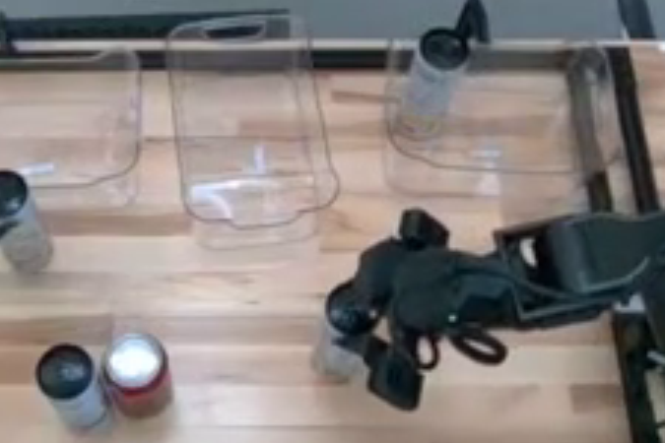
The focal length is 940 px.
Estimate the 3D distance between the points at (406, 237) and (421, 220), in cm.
2.2
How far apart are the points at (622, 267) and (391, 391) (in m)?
0.217
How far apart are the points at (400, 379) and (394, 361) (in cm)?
1.6
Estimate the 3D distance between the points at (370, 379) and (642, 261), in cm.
24.2
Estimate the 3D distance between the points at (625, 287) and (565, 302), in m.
0.044
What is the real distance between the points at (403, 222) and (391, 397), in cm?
16.5
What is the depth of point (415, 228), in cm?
86.9
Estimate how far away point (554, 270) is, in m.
0.725
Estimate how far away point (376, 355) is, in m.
0.820
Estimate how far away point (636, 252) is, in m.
0.706
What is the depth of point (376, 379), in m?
0.807
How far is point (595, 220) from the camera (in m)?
0.725
